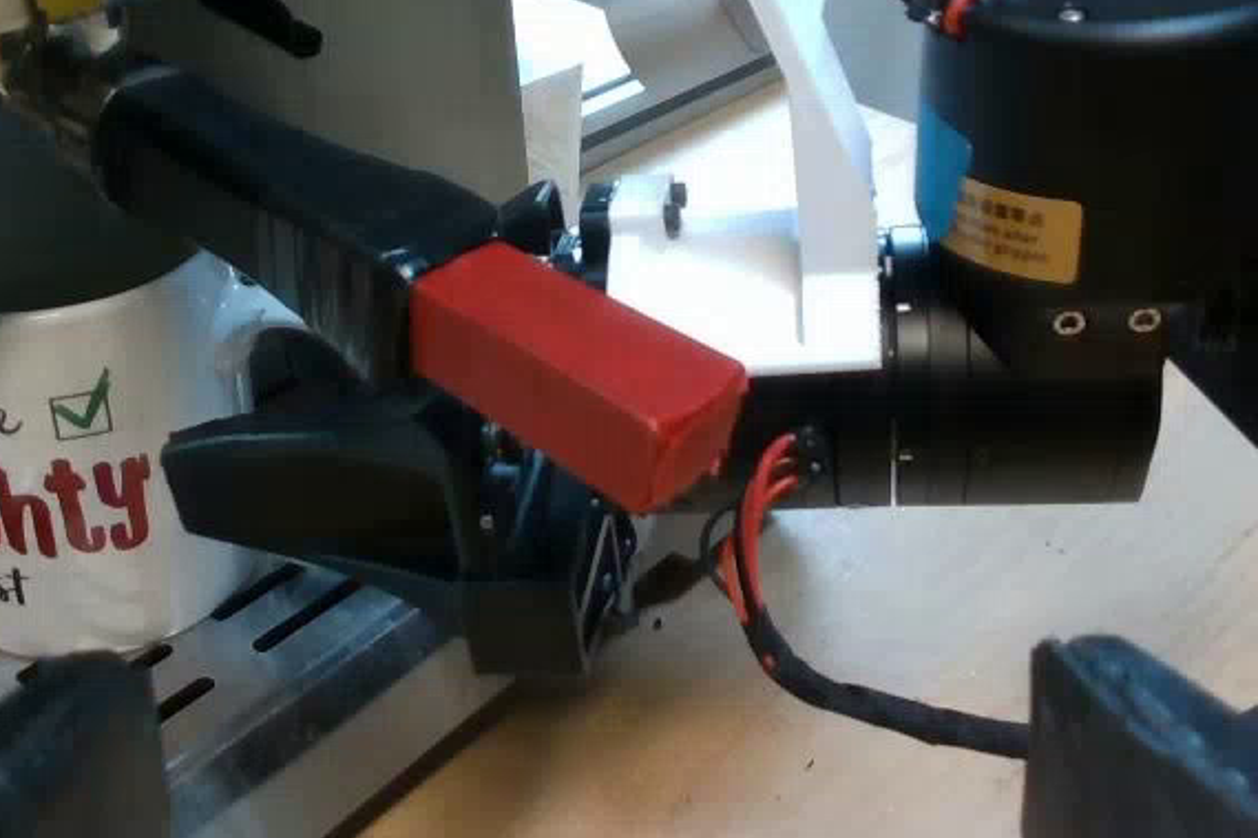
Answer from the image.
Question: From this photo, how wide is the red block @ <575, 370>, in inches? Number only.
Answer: 0.9

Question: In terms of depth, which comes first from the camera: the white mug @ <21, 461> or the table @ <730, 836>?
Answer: white mug

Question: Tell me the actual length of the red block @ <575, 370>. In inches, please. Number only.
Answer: 1.9

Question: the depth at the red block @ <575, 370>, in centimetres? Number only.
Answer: 17.6

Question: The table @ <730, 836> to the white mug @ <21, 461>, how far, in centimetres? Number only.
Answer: 19.7

